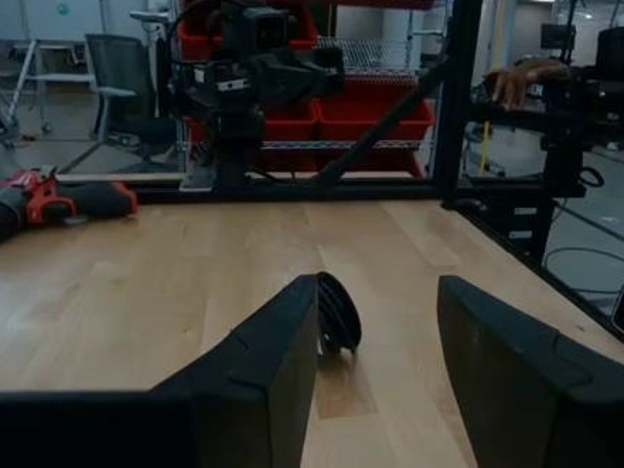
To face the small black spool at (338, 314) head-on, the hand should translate 10 millimetres left and 144 millimetres down.
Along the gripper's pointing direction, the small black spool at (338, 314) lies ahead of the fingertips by 223 millimetres.
